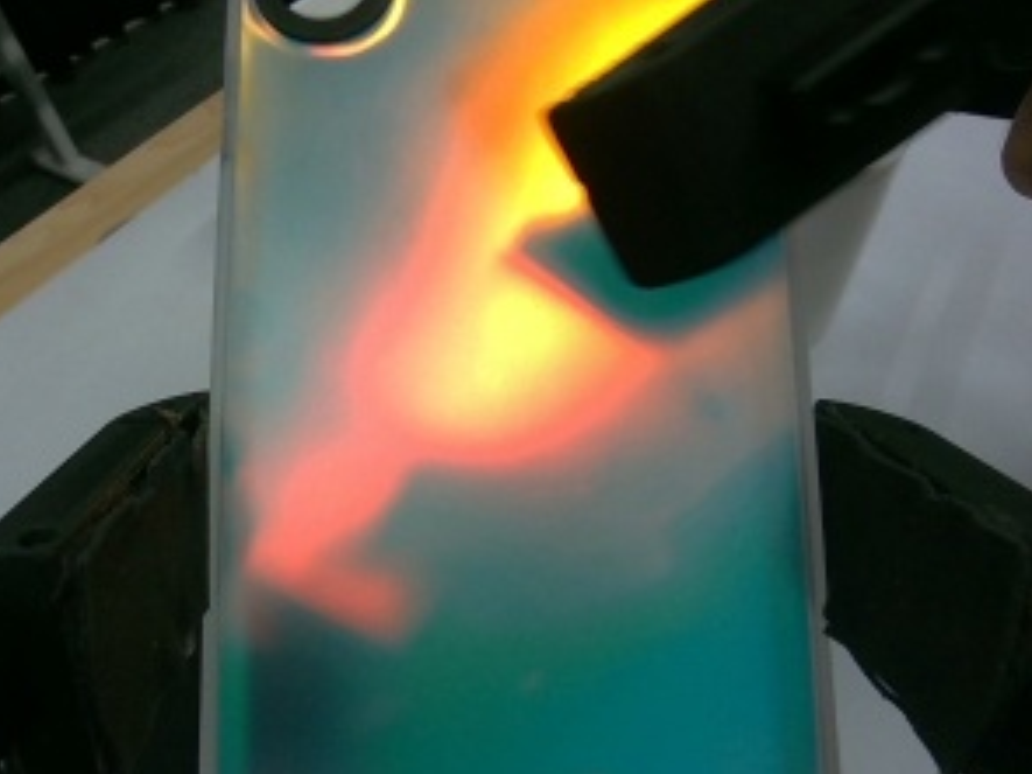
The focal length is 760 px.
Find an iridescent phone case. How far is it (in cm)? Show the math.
Location: (516, 621)
Edges: (215, 416), (799, 416)
Size in the image = 799 - 215 = 584 px
Physical size: about 6.6 cm
Depth = focal length * physical size / size in the image = 760 * 6.6 / 584 = 8.6 cm
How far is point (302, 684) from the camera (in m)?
0.08
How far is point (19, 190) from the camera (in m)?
1.75
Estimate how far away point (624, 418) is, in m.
0.09
